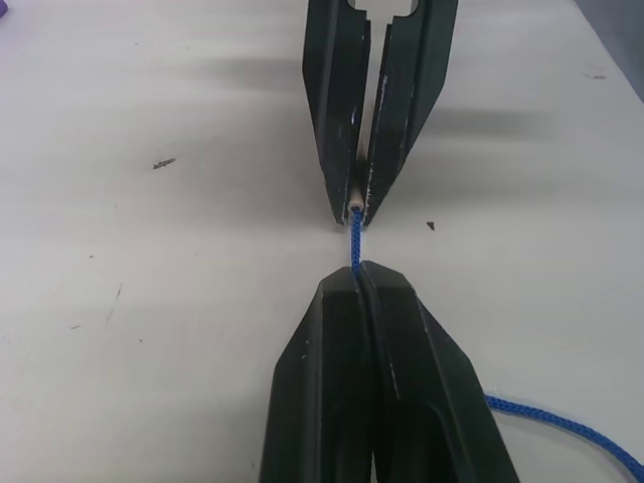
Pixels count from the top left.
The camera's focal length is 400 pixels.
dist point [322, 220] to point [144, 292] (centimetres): 5
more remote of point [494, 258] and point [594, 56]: point [594, 56]
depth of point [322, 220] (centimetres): 12
